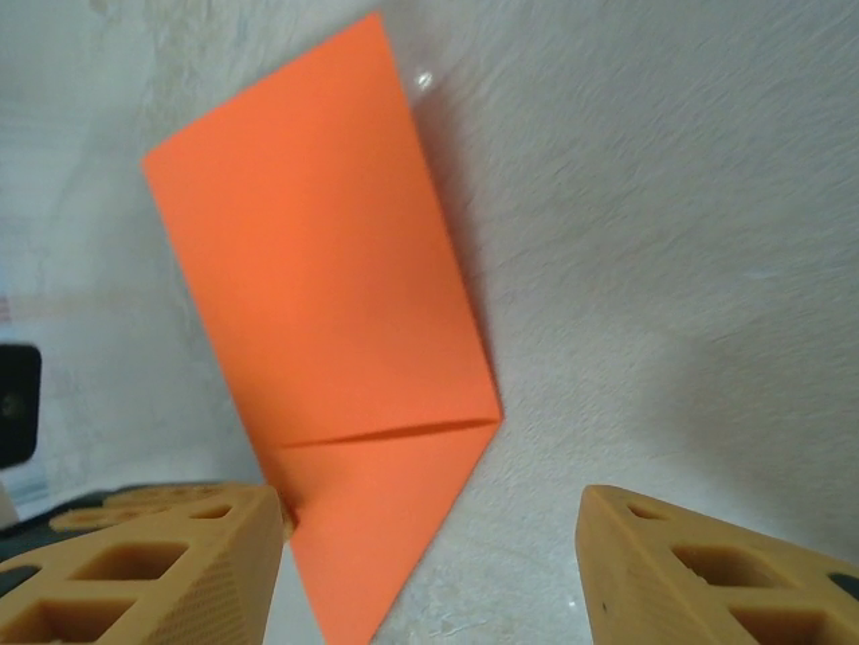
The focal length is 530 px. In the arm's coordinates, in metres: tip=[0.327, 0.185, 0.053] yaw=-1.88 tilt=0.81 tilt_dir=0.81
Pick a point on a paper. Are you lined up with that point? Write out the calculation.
Paper: pixel (324, 309)
Where the gripper would land, going straight down: (552, 446)
Gap right in the picture ≈ -0.064 m
Gap up in the picture ≈ 0.028 m
Picture right, in the arm's axes = (cos(yaw), sin(yaw)) = (cos(-1.88), sin(-1.88)) = (-0.304, -0.953)
Picture up, in the arm's axes = (-sin(yaw), cos(yaw)) = (0.953, -0.304)
Move = gap right × picture right + gap up × picture up = -0.064 × (-0.304, -0.953) + 0.028 × (0.953, -0.304) = (0.046, 0.052) m
Goal = tip + move = (0.327, 0.185) + (0.046, 0.052) = (0.373, 0.237) m
Length of the move = √(0.046² + 0.052²) = 0.069 m
Lined up (within 0.02 m)? 0.069 ≥ 0.02, so no
